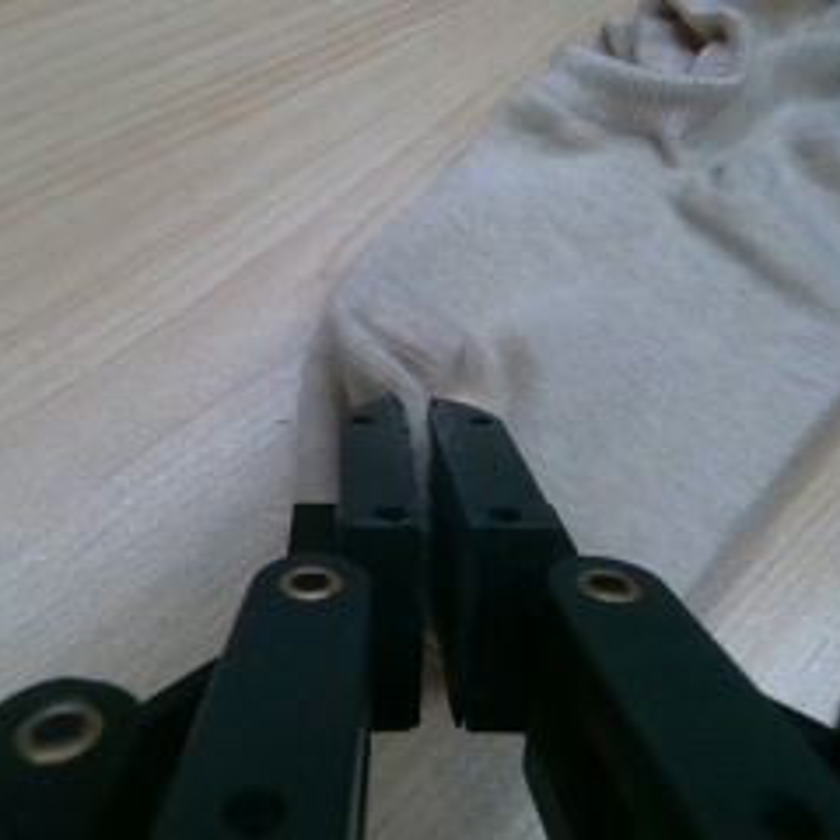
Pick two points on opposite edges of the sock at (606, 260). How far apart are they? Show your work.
Actual size ≈ 8.7 cm
Opposite edges: (466, 152), (821, 425)
Size in the image = sqrt((821 - 466)^2 + (425 - 152)^2) = 448 px
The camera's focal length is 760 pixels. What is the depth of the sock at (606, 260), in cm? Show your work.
Depth = focal length * actual size / size in the image = 760 * 8.7 / 448 = 14.8 cm
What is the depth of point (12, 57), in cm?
17.4
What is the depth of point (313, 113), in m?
0.17
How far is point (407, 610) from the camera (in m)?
0.08
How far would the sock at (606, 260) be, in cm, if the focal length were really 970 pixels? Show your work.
Depth = focal length * actual size / size in the image = 970 * 8.7 / 448 = 18.8 cm
